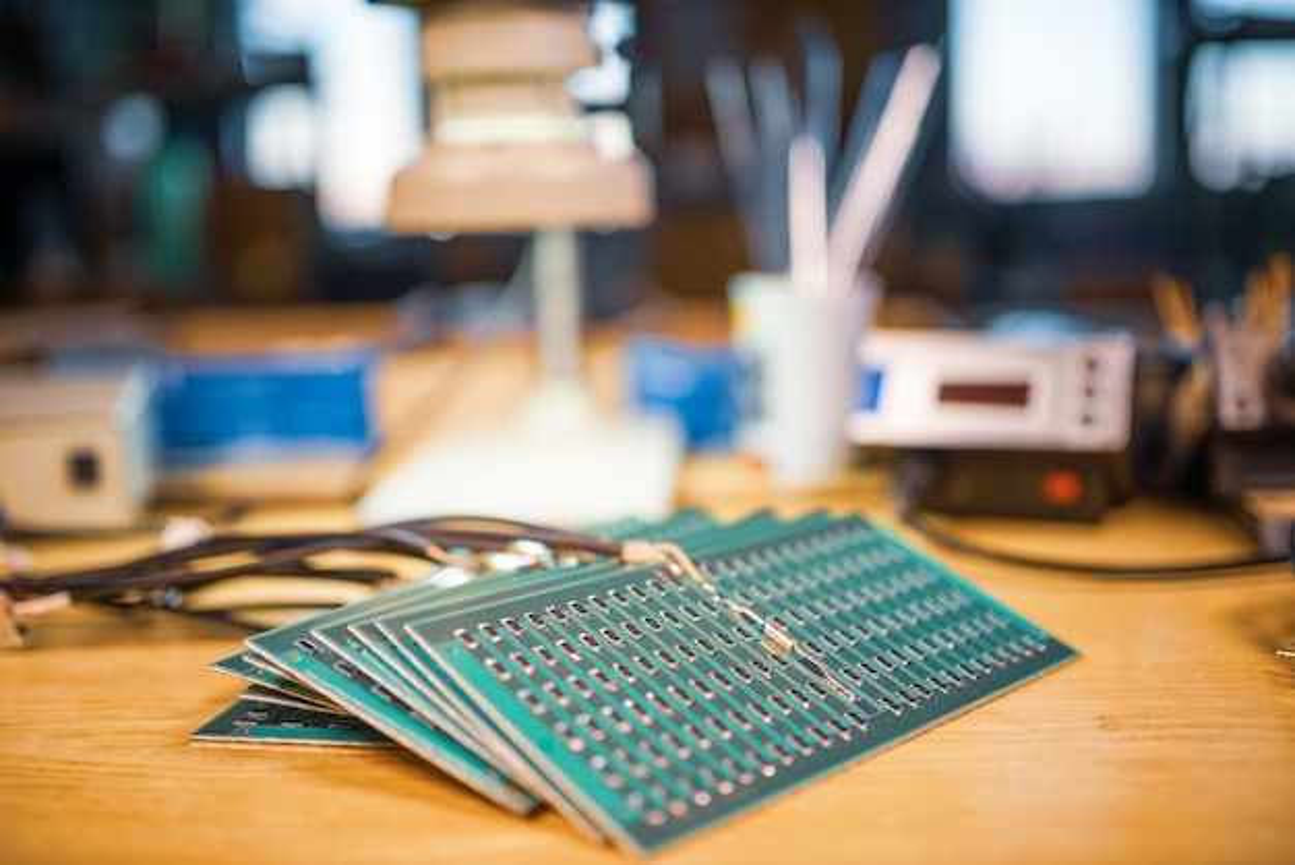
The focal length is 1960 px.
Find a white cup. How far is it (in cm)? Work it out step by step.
Pixel: (797, 371)
Edges: (793, 485), (799, 290)
Size in pixels = √((799 − 793)² + (485 − 290)²) = 195 px
Physical size ≈ 10.0 cm
Distance = focal length × physical size ÷ size in pixels = 1960 × 10.0 ÷ 195 = 100.5 cm
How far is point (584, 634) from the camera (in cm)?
68.9
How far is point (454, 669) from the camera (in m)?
0.658
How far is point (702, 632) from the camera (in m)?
0.707
